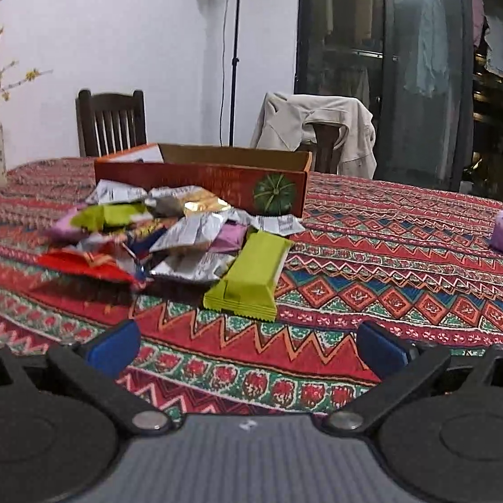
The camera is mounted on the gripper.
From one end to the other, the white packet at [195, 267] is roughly 6.2cm.
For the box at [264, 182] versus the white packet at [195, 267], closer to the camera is the white packet.
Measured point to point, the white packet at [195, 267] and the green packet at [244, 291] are 4.9cm apart.
